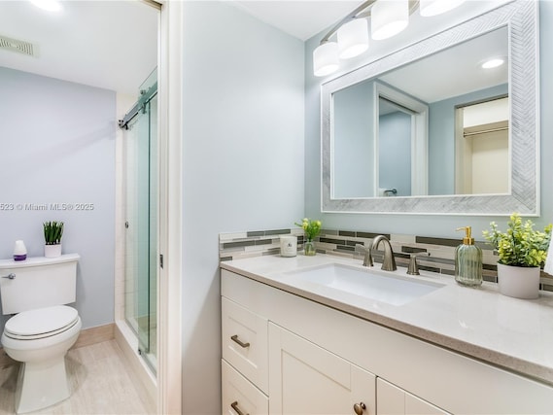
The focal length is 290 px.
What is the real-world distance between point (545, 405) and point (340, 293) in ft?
1.57

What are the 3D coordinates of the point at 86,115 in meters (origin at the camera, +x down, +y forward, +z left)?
(-0.73, 2.29, 1.51)

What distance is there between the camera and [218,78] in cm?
139

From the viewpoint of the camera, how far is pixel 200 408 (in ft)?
4.34

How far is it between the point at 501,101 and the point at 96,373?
2.68m

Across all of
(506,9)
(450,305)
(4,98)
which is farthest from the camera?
(4,98)

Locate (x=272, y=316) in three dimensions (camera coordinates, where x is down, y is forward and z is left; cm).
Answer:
(40, 106, 1)

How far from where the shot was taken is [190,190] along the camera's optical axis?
130cm

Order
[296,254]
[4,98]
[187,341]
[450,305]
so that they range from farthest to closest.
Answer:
1. [4,98]
2. [296,254]
3. [187,341]
4. [450,305]

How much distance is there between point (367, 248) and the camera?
1299 millimetres

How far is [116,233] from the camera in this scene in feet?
7.97

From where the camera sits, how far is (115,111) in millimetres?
2406

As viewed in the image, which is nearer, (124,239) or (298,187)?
(298,187)

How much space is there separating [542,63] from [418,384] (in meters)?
1.05

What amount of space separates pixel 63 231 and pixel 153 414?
4.85 feet

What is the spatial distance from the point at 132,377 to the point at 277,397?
1.36 m

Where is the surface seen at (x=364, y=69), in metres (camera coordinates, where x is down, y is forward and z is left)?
(-0.69, 1.42, -0.44)

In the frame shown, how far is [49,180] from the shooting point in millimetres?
2150

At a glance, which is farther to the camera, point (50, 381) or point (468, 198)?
point (50, 381)

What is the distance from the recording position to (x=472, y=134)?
1.06 m

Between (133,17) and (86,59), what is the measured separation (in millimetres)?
656

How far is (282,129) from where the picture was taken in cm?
164

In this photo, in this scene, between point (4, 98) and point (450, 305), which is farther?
point (4, 98)
